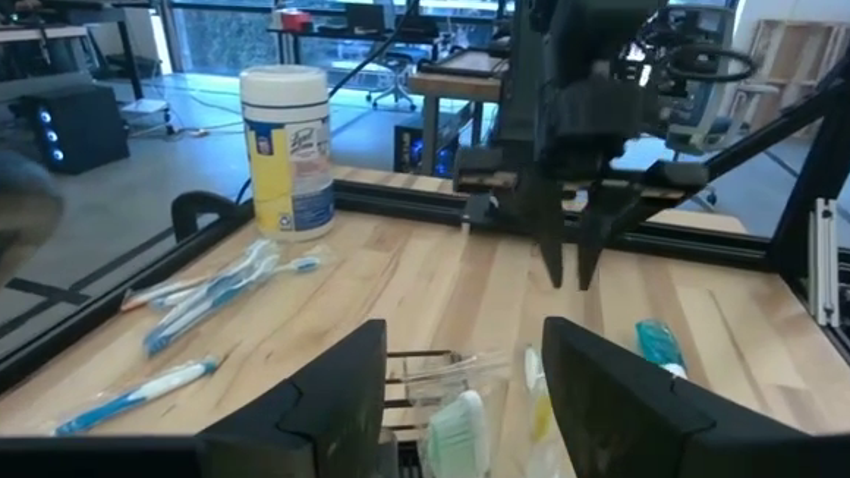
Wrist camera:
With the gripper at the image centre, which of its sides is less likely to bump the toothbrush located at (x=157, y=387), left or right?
Right.
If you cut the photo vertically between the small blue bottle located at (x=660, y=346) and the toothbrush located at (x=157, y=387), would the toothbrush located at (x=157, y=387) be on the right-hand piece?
No.
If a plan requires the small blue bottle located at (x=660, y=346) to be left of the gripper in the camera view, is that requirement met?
No.
